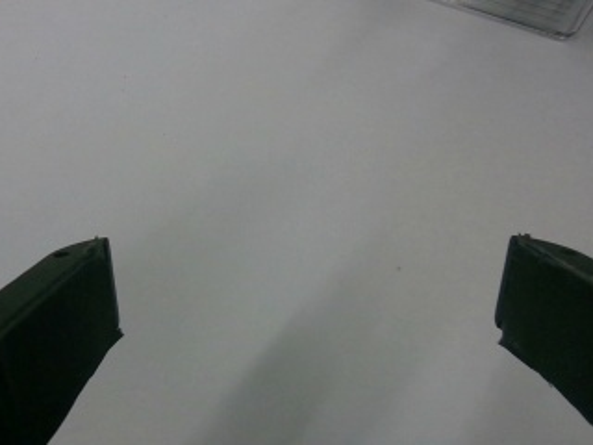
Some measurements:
Input: distance from camera to the surface at (45, 279)?
Output: approx. 2.8 inches
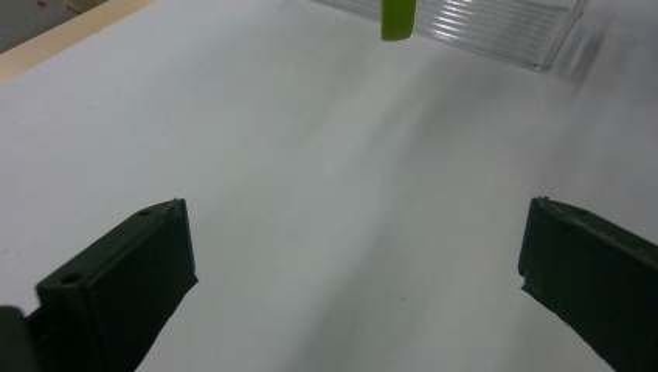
Input: distance from camera to the surface at (155, 234)?
Output: approx. 2.9 inches
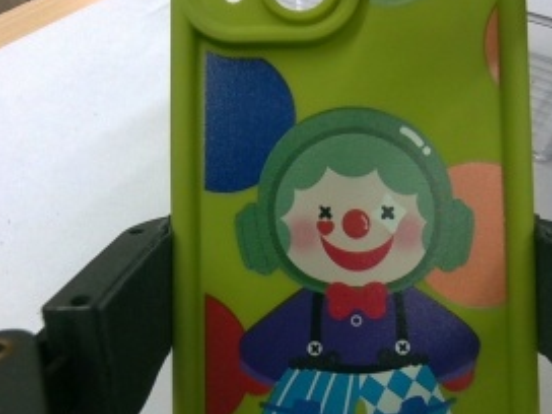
Input: distance from camera to the surface at (258, 218)?
Output: approx. 3.3 inches
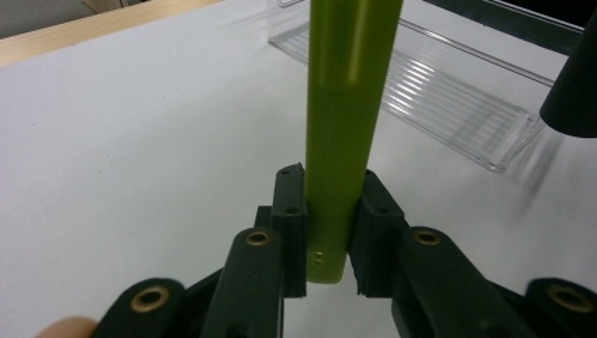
Input: distance from camera to the surface at (86, 158)?
Output: approx. 8.3 inches
